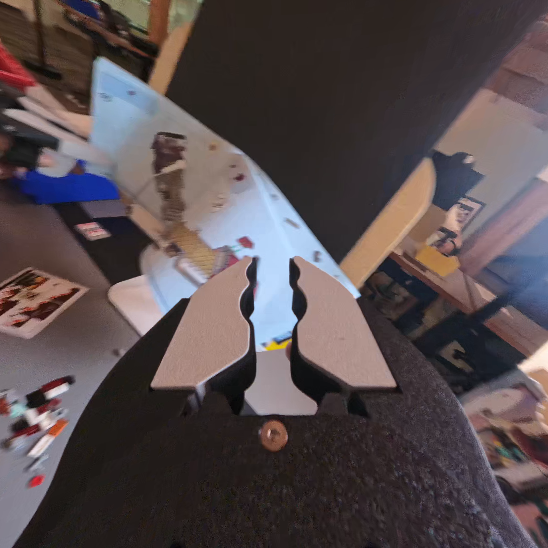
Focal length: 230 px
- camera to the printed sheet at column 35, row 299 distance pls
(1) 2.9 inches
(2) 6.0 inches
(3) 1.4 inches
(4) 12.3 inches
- 4
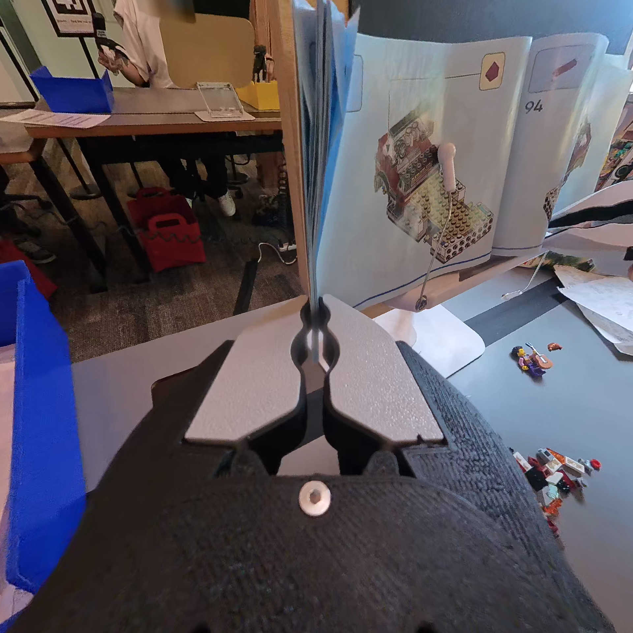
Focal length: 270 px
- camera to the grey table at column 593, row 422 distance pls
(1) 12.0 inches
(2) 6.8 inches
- 1
